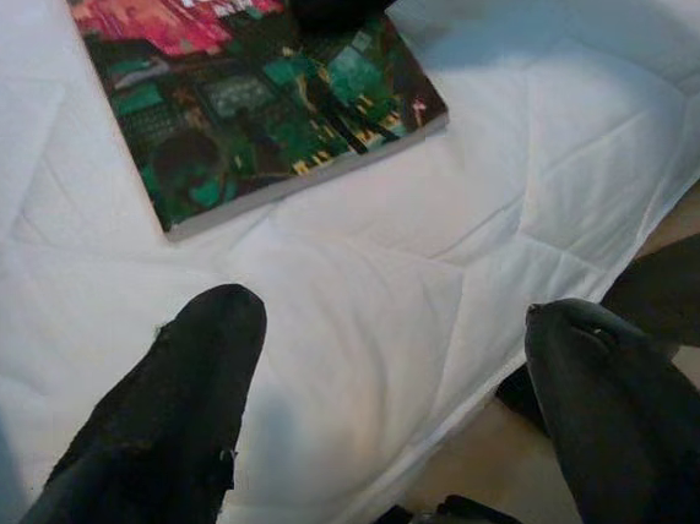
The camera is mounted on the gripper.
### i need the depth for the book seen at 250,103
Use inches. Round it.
9 in

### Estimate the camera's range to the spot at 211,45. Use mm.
237 mm

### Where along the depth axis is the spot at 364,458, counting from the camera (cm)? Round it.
20 cm

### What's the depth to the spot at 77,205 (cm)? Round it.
20 cm

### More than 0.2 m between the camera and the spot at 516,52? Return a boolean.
true

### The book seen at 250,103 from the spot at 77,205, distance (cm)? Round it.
8 cm

